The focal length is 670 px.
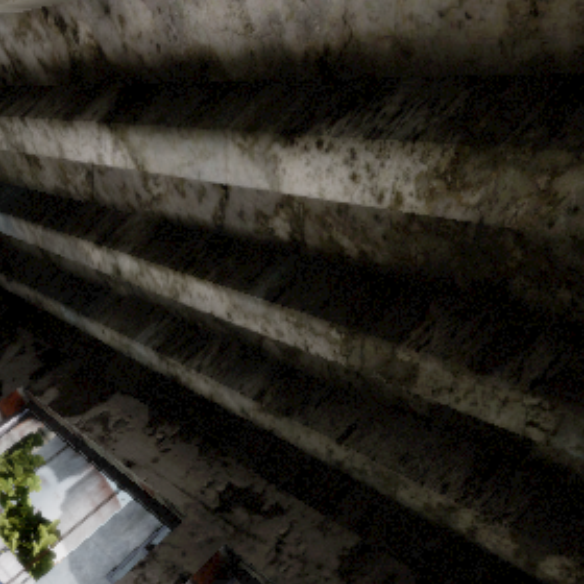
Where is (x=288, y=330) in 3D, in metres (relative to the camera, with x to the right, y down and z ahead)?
(-0.01, 0.12, 1.94)

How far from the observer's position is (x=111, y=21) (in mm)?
2010

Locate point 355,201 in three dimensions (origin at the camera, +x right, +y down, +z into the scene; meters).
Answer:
(0.13, -0.19, 1.44)

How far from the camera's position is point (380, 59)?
1406 mm

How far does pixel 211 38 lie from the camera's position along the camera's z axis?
1.74 meters

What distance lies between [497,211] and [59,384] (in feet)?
10.5

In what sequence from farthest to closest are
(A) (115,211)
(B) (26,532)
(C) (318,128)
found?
(B) (26,532) → (A) (115,211) → (C) (318,128)

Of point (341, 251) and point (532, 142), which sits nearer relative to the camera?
point (532, 142)

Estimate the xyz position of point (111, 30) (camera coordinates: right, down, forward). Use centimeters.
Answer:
(-55, -79, 203)

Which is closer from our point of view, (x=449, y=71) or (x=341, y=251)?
(x=449, y=71)

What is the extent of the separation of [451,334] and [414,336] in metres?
0.09

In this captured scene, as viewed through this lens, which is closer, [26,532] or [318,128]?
[318,128]

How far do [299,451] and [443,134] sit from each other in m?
1.85

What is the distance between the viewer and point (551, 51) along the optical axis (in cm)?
116

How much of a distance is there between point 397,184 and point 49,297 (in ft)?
9.02

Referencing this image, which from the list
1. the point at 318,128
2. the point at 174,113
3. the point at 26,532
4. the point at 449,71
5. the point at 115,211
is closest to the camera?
the point at 449,71

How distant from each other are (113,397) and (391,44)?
2.70 metres

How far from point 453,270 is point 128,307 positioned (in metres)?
1.96

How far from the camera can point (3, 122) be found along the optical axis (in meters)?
2.62

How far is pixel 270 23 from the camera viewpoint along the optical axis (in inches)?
61.7

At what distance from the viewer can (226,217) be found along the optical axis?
2168 millimetres

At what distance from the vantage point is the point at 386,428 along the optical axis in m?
2.07

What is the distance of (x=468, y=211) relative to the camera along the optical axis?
4.07 ft
